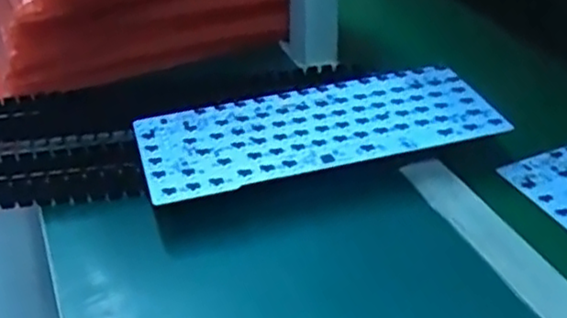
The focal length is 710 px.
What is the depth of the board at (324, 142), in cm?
62.8
